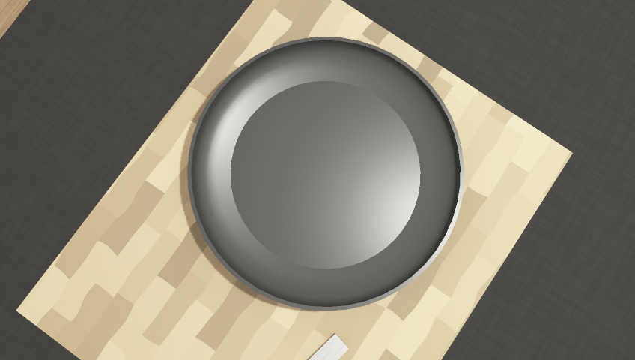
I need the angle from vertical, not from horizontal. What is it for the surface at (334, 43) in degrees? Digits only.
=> 19
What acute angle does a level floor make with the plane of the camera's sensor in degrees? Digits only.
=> 8
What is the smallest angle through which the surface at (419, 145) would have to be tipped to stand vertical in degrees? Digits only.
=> 74
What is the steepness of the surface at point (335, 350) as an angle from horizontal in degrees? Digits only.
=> 0
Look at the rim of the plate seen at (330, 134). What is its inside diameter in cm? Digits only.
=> 26.5
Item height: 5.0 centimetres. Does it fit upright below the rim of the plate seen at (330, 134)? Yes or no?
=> no
